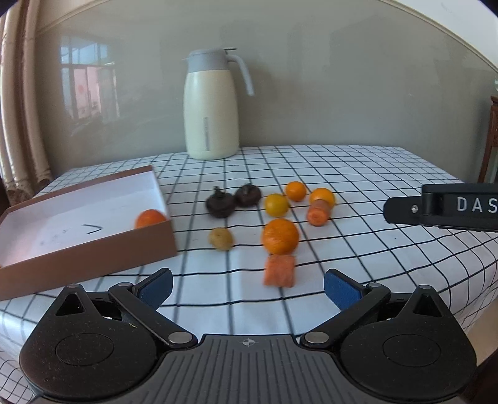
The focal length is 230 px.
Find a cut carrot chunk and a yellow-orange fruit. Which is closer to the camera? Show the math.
Cut carrot chunk: pixel (279, 271), depth ≈ 19.8 cm
Yellow-orange fruit: pixel (276, 205), depth ≈ 29.6 cm
Compare the depths: 19.8 < 29.6
Closer: cut carrot chunk
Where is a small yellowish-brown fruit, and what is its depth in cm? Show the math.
Location: (221, 238)
Opposite edges: (208, 239), (233, 239)
Size in pixels = 233 - 208 = 25 px
Actual size ≈ 2.6 cm
Distance from the camera = focal length * actual size / size in pixels = 230 * 2.6 / 25 = 23.9 cm
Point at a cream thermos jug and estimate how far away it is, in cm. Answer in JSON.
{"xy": [212, 109], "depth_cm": 47.1}
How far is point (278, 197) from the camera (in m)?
0.299
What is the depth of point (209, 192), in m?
0.381
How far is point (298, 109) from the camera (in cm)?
60.0
